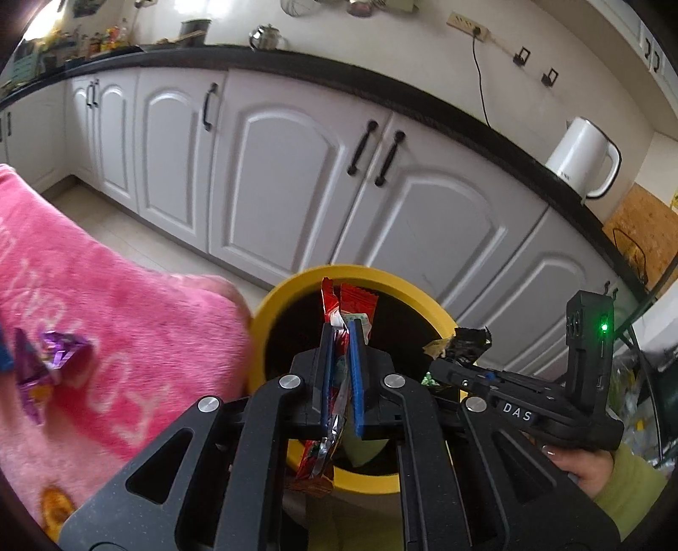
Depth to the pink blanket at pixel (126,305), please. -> 15.5 cm
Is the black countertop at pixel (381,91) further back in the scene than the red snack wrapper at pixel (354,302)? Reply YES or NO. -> YES
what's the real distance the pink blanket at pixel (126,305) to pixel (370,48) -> 111.1 cm
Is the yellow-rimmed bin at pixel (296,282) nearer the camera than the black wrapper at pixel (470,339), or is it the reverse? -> The black wrapper
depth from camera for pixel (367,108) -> 44.2 cm
